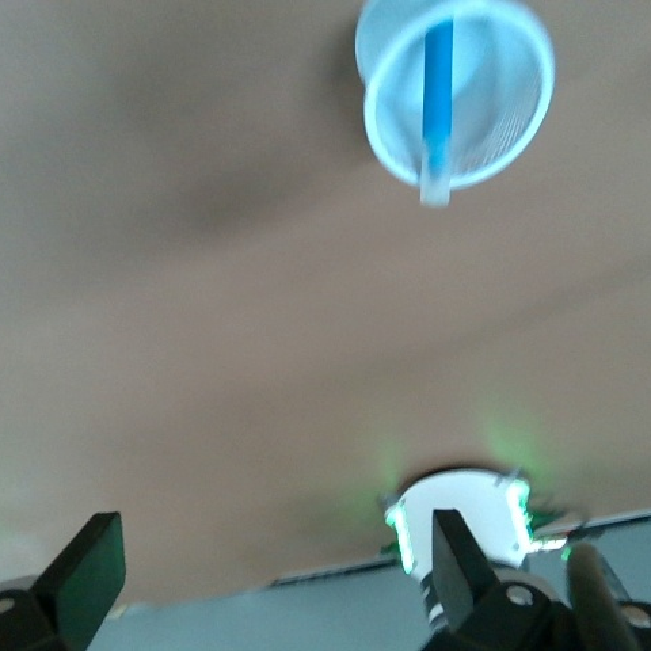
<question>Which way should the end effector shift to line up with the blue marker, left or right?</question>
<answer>right</answer>
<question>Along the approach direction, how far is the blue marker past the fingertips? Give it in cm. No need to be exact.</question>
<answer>14</answer>
